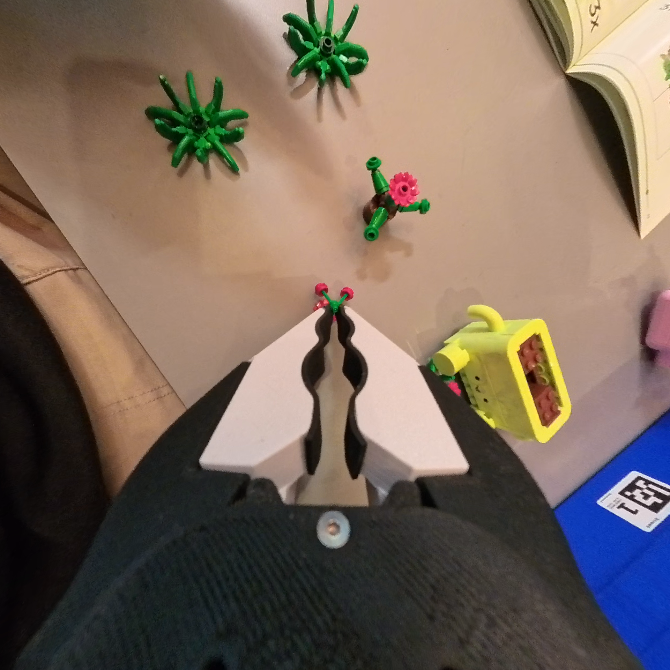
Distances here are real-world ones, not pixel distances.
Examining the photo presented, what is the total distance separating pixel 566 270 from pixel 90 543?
34.3 centimetres

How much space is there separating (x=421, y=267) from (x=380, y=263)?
27 millimetres

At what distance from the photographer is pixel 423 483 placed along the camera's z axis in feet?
0.20

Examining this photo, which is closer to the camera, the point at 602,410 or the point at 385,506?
the point at 385,506

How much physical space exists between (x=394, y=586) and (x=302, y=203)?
161 mm

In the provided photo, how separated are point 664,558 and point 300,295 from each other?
260 millimetres

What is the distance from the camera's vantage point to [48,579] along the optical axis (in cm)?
14.5

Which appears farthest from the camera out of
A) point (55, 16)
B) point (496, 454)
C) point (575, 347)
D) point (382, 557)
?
point (575, 347)

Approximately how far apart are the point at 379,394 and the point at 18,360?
174 mm

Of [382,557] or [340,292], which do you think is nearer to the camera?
[382,557]

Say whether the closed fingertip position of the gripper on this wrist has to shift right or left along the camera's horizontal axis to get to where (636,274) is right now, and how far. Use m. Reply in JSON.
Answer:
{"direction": "right", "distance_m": 0.232}

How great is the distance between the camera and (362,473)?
0.08 meters

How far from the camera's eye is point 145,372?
0.583 feet

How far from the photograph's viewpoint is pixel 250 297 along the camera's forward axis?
15.5 centimetres

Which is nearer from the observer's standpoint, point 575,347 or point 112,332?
point 112,332

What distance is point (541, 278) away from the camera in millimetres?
197

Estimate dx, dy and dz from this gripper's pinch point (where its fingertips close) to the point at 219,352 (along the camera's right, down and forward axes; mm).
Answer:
(-63, 24, 2)

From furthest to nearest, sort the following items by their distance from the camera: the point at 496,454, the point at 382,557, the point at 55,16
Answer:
the point at 55,16, the point at 496,454, the point at 382,557

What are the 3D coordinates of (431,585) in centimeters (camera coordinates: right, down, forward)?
(1.5, 3.9, 4.3)

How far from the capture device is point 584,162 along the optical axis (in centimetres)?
19.6

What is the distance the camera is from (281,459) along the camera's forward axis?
0.218 feet

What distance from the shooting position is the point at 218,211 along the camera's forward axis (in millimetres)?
147

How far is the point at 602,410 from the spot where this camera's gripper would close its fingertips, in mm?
235

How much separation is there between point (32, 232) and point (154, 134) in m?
0.10

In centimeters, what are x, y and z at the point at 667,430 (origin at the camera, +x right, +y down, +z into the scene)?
(26.6, 7.6, 22.4)

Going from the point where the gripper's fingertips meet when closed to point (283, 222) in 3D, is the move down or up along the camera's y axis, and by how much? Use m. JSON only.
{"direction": "up", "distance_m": 0.048}

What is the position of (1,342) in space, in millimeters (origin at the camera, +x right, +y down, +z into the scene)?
(-157, 3, 133)
